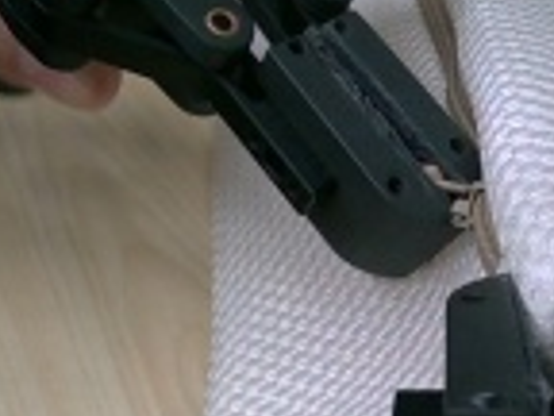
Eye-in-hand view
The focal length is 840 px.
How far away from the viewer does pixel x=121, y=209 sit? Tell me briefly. From the lens, pixel x=121, y=209 is about 259mm away.
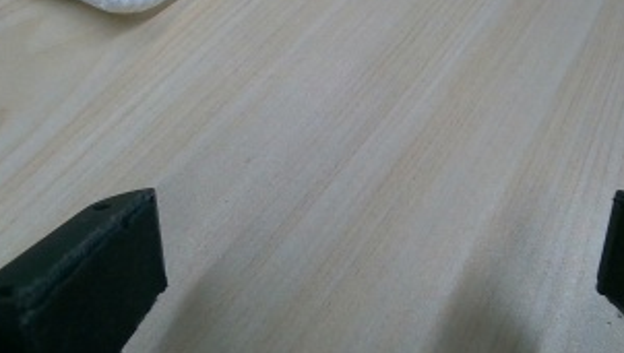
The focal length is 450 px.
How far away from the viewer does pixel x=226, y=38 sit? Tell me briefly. From the lens, pixel x=226, y=38 is about 149mm away.
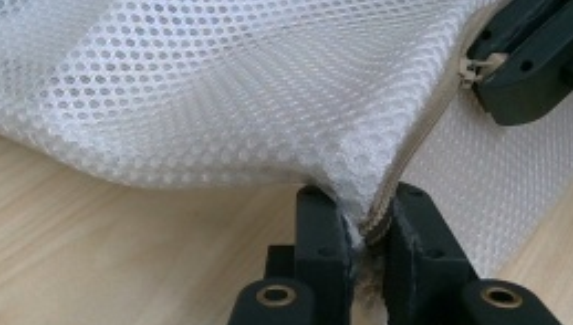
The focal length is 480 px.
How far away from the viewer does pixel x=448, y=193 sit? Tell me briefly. From the lens, pixel x=448, y=193 is about 133mm away.
